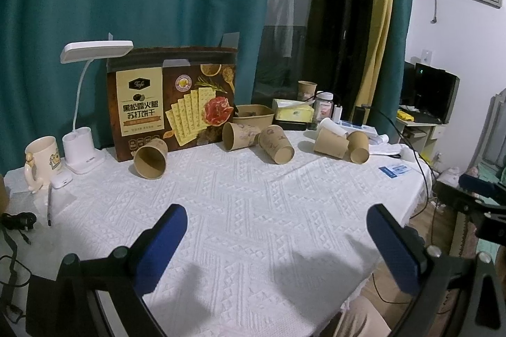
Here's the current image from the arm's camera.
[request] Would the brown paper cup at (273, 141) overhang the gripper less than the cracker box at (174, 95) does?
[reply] Yes.
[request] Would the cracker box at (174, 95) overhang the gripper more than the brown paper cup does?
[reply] Yes.
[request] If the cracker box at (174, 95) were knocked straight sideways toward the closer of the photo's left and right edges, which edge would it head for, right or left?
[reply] Left.
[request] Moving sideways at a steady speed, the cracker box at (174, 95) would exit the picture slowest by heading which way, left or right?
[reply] Right.
